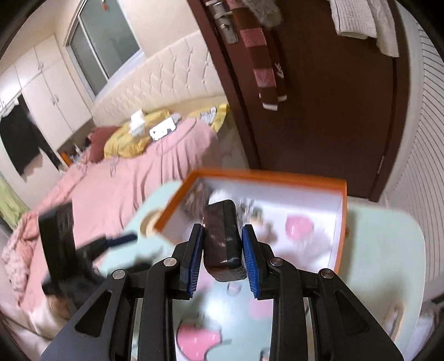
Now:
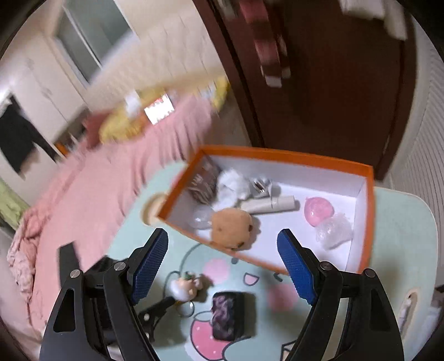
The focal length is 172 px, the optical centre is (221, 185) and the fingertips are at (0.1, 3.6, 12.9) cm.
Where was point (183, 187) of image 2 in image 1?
[178, 204]
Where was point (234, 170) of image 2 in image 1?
[224, 191]
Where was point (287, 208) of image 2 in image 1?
[268, 225]
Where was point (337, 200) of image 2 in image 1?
[317, 216]
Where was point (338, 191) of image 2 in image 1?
[319, 208]
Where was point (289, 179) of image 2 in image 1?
[272, 198]
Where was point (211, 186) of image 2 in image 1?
[203, 205]
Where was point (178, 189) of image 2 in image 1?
[174, 204]
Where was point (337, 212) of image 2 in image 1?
[316, 228]
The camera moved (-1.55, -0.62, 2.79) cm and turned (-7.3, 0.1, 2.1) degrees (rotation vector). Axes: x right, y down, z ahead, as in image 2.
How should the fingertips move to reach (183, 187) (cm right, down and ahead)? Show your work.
Match in image 1: (178, 204)
Lens distortion: small
Corrected for the turn = (178, 204) rotated by (7.3, -0.1, -2.1) degrees = (178, 184)
Shift in x = 178 - 183 = -5 px, too small to triangulate
Estimated depth ≈ 24.1 cm
Right of the camera = (x - centre x) * depth / focal length = (183 - 221) * 24.1 / 172 = -5.3 cm
Down from the camera = (y - centre y) * depth / focal length = (187 - 185) * 24.1 / 172 = 0.3 cm
Offset = (right, down, depth) - fingertips = (-5.3, 0.3, 24.1) - (0.1, 3.6, 12.9) = (-5.4, -3.3, 11.2) cm
Between the fingers? no
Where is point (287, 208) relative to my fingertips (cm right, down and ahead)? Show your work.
Match in image 1: (268, 225)
Lens distortion: small
Corrected for the turn = (268, 225) rotated by (7.3, -0.1, -2.1) degrees = (268, 201)
Shift in x = 268 - 287 = -19 px
Pixels from centre = 268 - 221 = 47 px
Depth = (focal length * move right - pixels from centre * move ahead) / shift = (172 * (-1.55) - 47 * 2.79) / (-19) = (-266.6 - 131.13) / (-19) = -397.73 / (-19) = 20.9 cm
Right of the camera ≈ 8.5 cm
Down from the camera ≈ 2.9 cm
Offset = (right, down, depth) - fingertips = (8.5, 2.9, 20.9) - (0.1, 3.6, 12.9) = (8.4, -0.7, 8.0) cm
Between the fingers? no
